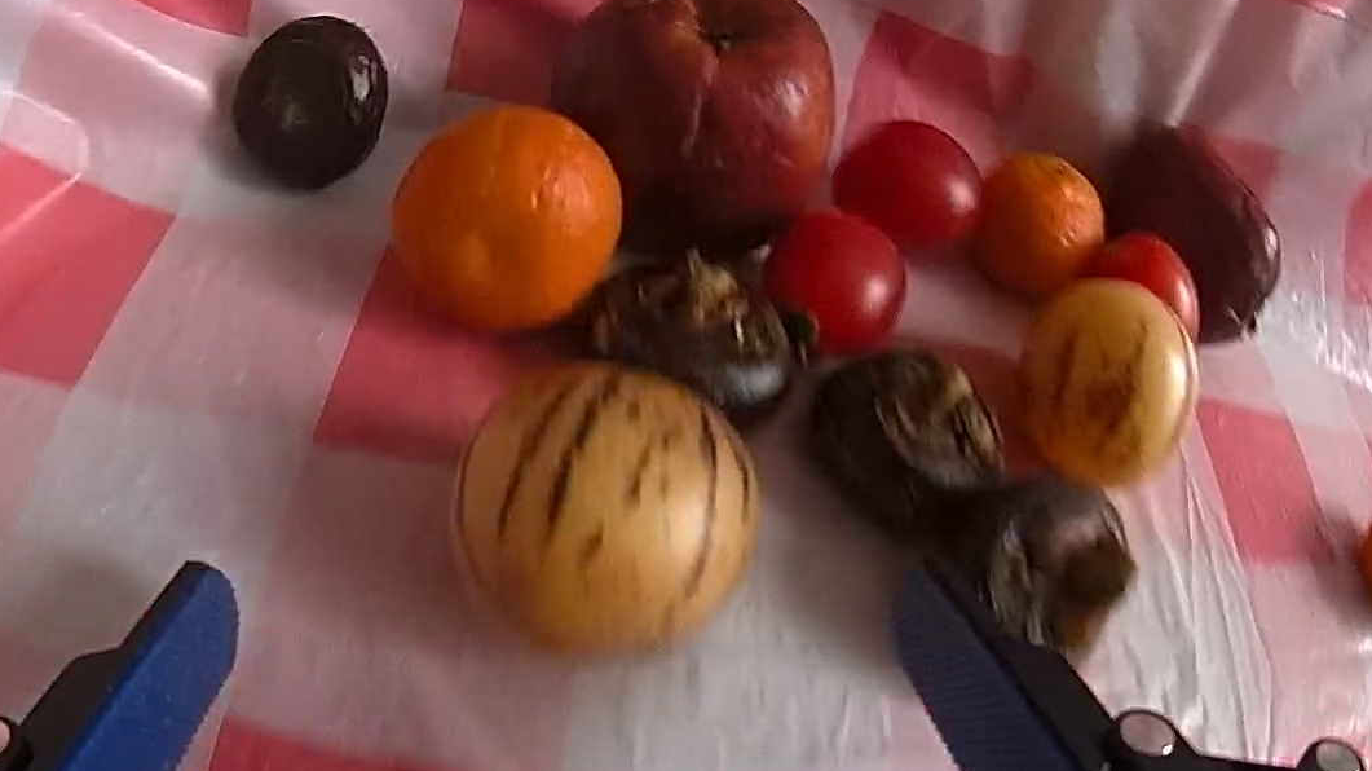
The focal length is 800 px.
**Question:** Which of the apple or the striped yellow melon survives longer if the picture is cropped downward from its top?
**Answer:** the striped yellow melon

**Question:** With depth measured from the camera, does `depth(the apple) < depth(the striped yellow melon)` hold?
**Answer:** no

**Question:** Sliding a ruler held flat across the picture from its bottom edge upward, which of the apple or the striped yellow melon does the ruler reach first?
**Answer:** the striped yellow melon

